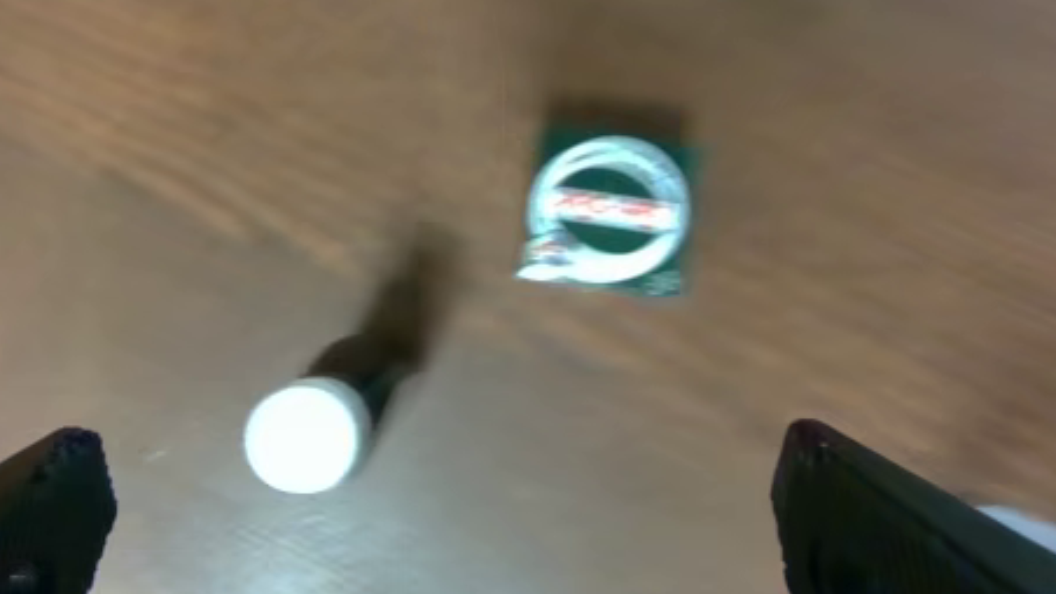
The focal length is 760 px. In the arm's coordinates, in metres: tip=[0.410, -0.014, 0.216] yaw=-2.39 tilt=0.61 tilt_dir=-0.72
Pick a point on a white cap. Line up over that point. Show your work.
White cap: pixel (307, 436)
Where the gripper would land: (458, 356)
Offset right in the picture ≈ -0.040 m
Offset up in the picture ≈ -0.016 m
Picture right, in the arm's axes = (cos(yaw), sin(yaw)) = (cos(-2.39), sin(-2.39)) = (-0.731, -0.683)
Picture up, in the arm's axes = (-sin(yaw), cos(yaw)) = (0.683, -0.731)
Move = offset right × picture right + offset up × picture up = -0.040 × (-0.731, -0.683) + (-0.016) × (0.683, -0.731) = (0.018, 0.039) m
New position = tip + move = (0.410, -0.014) + (0.018, 0.039) = (0.428, 0.025) m
Length of the move = √(0.018² + 0.039²) = 0.043 m
Lined up already (within 0.02 m)? 0.043 ≥ 0.02, so no
